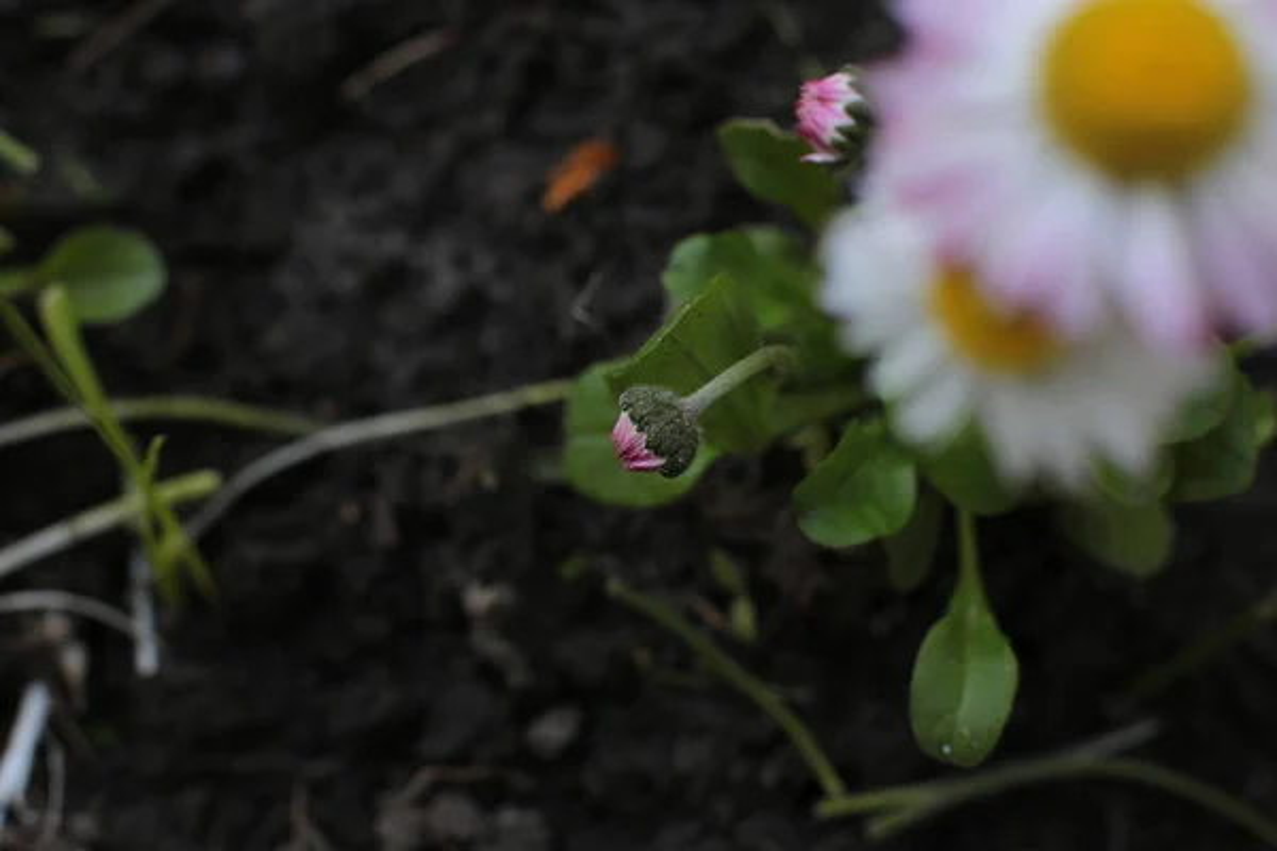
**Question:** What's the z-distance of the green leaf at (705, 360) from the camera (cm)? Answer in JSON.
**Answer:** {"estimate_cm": 24.2}

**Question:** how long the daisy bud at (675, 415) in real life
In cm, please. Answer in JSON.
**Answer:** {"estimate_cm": 1.9}

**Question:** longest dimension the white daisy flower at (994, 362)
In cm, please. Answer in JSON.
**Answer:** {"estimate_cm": 3.2}

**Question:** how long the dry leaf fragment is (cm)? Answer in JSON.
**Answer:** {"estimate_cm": 1.3}

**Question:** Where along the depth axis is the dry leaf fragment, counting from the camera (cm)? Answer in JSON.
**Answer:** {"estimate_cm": 30.7}

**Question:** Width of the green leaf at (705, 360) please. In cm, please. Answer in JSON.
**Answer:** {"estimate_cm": 1.6}

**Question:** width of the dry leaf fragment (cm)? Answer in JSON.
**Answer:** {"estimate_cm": 0.5}

